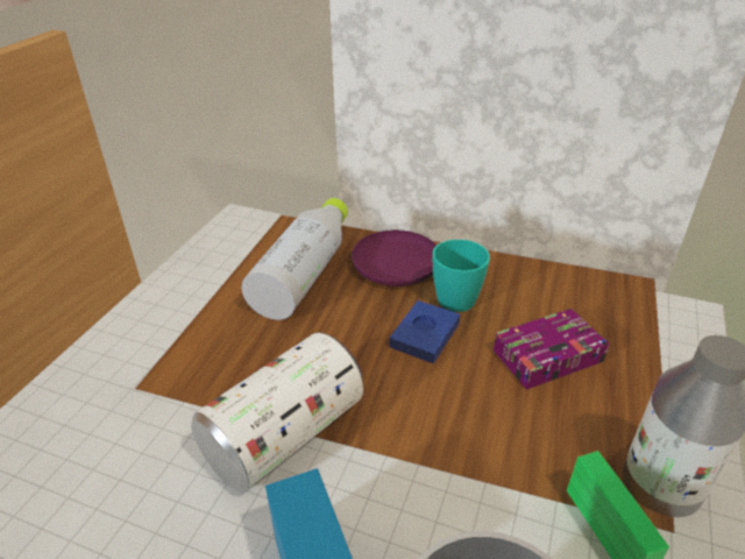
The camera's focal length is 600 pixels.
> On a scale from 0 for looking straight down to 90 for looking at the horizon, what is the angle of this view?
52 deg
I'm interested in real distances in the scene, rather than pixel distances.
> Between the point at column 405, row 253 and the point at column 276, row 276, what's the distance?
173 mm
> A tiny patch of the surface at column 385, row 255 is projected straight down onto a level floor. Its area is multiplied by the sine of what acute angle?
90 deg
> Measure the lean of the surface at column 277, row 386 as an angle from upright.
79 deg
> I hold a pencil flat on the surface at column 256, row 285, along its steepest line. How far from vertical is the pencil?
0 deg
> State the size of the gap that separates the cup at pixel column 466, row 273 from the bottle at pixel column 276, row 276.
112 mm
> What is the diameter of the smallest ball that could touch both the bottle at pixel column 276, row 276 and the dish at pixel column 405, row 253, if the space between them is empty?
15 mm
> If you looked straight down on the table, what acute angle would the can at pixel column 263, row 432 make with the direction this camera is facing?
44 deg
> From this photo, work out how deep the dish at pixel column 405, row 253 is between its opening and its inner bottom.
12 mm
